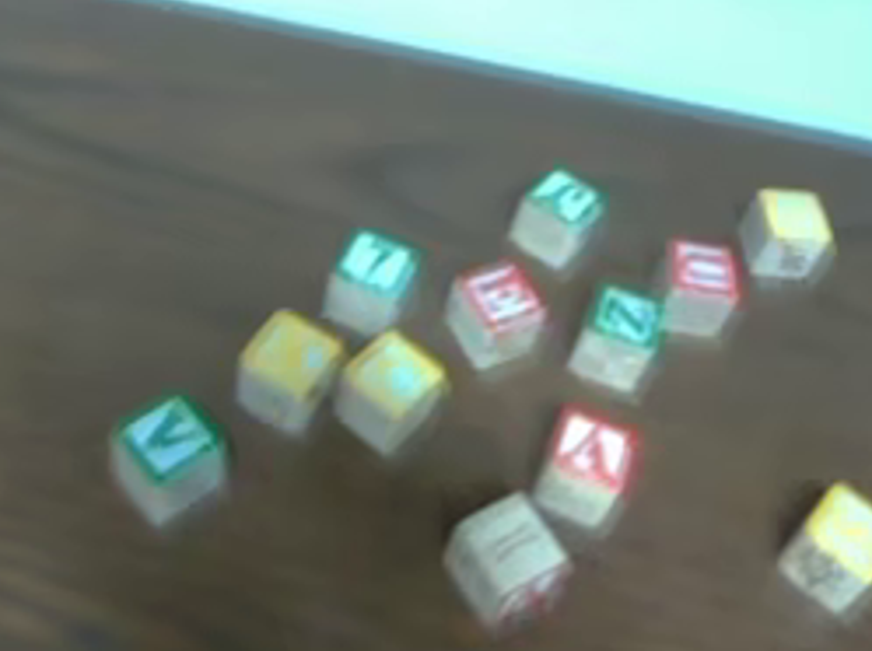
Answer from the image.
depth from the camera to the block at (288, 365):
17 inches
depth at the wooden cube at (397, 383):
17 inches
